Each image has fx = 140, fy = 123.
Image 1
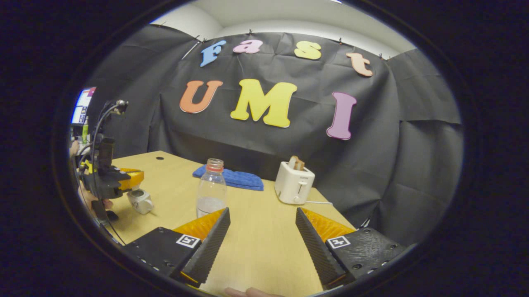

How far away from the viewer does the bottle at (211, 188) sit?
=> 8.4 in
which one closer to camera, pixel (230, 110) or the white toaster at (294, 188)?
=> the white toaster at (294, 188)
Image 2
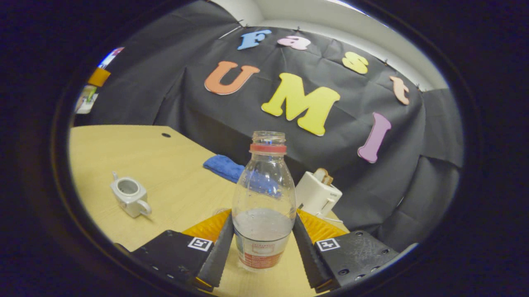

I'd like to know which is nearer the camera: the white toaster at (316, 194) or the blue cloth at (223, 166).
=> the white toaster
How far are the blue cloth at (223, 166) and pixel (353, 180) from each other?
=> 26.4 in
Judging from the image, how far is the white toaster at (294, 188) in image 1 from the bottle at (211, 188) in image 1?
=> 14.7 in
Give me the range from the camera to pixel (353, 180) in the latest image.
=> 23.5 in
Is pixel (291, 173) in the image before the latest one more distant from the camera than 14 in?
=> yes
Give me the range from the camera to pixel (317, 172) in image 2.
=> 22.4 in
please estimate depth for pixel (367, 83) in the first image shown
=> 21.9 in
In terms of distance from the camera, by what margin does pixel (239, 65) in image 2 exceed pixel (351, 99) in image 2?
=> 6.0 in
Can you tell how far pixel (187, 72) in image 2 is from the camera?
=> 31.3 in
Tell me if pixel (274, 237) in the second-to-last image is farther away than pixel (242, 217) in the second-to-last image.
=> no
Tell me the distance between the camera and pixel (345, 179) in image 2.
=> 24.1 in
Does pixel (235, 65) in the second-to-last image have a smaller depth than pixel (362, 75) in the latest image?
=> no
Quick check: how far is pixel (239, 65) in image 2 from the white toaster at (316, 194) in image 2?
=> 39.5 in
